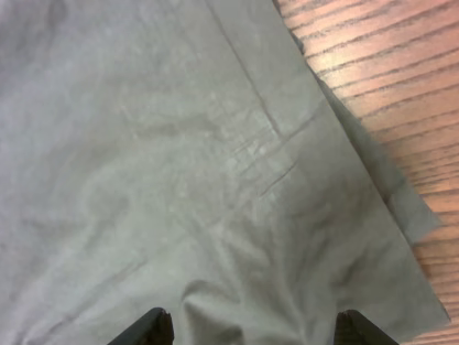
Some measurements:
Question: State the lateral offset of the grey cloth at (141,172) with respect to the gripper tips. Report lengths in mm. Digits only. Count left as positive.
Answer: 73

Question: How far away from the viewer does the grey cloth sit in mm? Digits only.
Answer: 232

